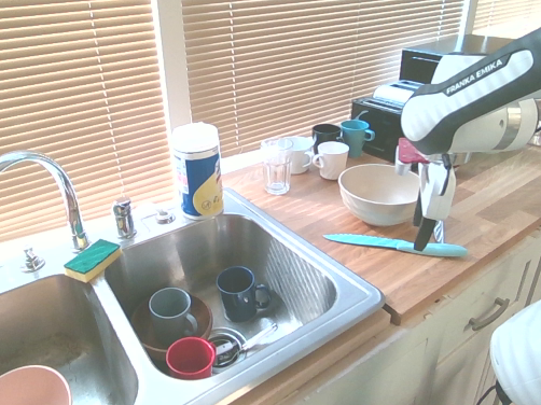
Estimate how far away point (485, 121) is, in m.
0.570
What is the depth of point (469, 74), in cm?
50.9
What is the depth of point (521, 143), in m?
0.588
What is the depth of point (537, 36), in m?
0.432
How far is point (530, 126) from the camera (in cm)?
57.6
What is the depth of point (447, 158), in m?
0.693
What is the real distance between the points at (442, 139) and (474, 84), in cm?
9.2
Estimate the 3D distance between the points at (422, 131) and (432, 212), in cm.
17.5
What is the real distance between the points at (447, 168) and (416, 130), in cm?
12.3
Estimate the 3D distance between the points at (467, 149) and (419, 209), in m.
0.278
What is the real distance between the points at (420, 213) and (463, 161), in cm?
17.5
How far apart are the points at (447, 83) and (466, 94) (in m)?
0.035
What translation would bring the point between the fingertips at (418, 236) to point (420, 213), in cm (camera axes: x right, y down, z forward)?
1.5, -4.0, 2.3
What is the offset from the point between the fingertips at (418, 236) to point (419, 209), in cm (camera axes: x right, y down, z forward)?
1.1, -4.9, 2.0
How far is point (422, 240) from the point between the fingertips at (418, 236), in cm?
5.7
